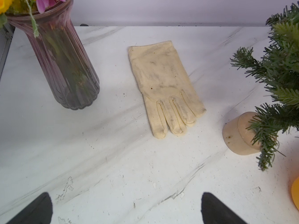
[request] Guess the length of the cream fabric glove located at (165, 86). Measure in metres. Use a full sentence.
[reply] The longest visible dimension of the cream fabric glove located at (165, 86) is 0.246 m.
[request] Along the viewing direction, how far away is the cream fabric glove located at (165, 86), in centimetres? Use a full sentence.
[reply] In camera coordinates, the cream fabric glove located at (165, 86) has a depth of 37.1 cm.
